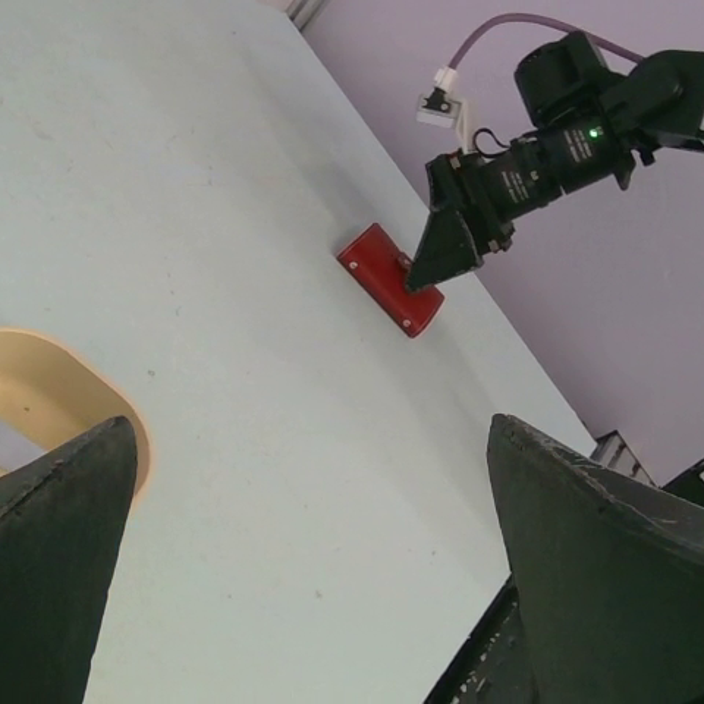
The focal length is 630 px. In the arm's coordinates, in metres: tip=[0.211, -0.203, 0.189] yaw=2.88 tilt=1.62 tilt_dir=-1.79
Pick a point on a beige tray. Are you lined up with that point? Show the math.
Beige tray: pixel (13, 367)
Where the gripper would land if it went straight down: (32, 644)
Error right in the picture ≈ -0.050 m
Error up in the picture ≈ 0.110 m
Picture right, in the arm's axes = (cos(yaw), sin(yaw)) = (cos(2.88), sin(2.88)) = (-0.966, 0.259)
Picture up, in the arm's axes = (-sin(yaw), cos(yaw)) = (-0.259, -0.966)
Move = error right · picture right + error up · picture up = -0.050 · (-0.966, 0.259) + 0.110 · (-0.259, -0.966) = (0.020, -0.119) m
Goal = tip + move = (0.211, -0.203) + (0.020, -0.119) = (0.231, -0.322) m
Length of the move = √(0.020² + (-0.119)²) = 0.121 m
Lined up (within 0.02 m)? 0.121 ≥ 0.02, so no
